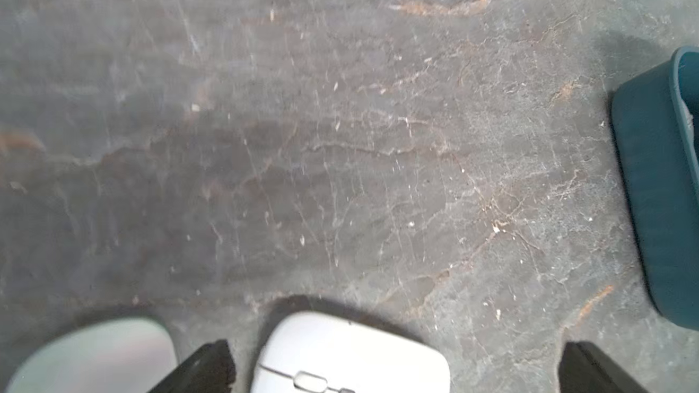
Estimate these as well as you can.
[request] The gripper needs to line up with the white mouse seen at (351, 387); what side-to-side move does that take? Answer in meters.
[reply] 0.019 meters left
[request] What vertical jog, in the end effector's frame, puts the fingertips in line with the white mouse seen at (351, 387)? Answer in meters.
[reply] 0.079 meters down
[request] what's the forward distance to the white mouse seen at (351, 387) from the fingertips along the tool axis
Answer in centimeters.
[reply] 4.5 centimeters
